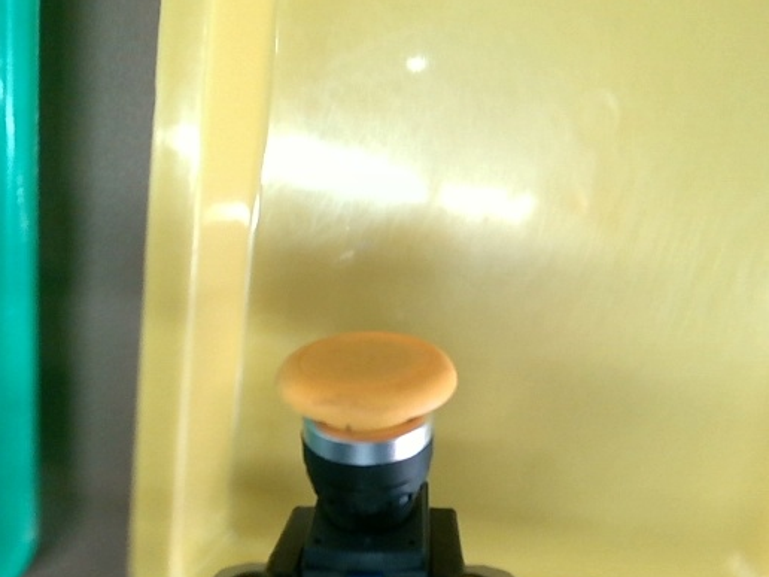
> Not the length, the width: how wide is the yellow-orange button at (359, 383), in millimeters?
37
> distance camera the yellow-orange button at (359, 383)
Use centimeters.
12.0
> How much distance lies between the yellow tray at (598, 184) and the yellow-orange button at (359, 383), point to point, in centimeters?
12.1
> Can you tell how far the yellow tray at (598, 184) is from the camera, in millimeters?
195
